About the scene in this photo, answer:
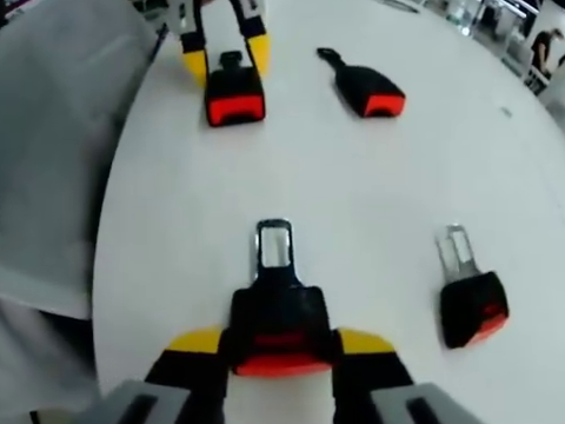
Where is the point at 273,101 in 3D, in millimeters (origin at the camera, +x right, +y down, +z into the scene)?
(-8, -106, 223)

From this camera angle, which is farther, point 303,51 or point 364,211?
point 303,51

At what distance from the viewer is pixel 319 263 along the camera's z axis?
0.496 feet

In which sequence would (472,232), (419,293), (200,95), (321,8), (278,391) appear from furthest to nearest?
(321,8) → (200,95) → (472,232) → (419,293) → (278,391)

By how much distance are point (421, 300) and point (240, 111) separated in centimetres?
19.6

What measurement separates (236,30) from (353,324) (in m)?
0.433

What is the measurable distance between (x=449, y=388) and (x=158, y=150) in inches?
11.58

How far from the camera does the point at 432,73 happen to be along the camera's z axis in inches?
12.23

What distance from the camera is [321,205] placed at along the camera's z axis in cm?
17.1

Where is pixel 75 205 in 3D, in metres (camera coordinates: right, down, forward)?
(-0.169, -0.007, 0.153)

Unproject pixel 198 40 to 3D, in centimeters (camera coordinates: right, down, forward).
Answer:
(-7.6, -16.3, 18.4)

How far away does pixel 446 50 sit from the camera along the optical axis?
0.420 m

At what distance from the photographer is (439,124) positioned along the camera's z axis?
0.236 metres

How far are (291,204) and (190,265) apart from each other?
0.256 feet

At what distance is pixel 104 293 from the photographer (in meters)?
0.128

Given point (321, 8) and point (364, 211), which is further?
point (321, 8)

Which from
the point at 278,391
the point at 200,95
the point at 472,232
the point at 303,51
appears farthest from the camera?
the point at 303,51

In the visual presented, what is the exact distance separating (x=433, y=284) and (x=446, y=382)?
75 millimetres

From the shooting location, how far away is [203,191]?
17.0cm

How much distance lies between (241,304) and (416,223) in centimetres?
13.8

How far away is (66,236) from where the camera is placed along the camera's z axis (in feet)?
0.441

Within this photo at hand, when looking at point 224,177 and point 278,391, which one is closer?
point 278,391

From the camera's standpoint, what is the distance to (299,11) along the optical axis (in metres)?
0.408
